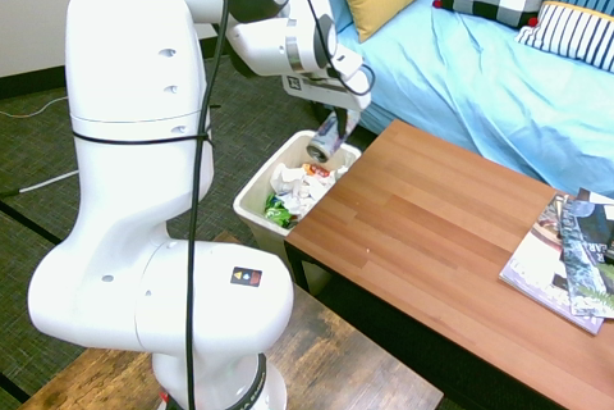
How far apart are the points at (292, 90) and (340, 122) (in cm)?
12.4
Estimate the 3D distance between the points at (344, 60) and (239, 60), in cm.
21.1
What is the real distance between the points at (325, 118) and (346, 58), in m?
0.182
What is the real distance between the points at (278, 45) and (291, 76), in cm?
21.7
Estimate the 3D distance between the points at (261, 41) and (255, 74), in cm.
6.2
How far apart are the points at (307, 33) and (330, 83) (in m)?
0.182
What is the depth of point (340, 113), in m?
1.074
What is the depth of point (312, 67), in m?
0.881
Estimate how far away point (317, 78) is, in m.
1.009
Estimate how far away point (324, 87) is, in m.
1.032
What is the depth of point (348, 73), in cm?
96.7
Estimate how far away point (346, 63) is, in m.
0.974
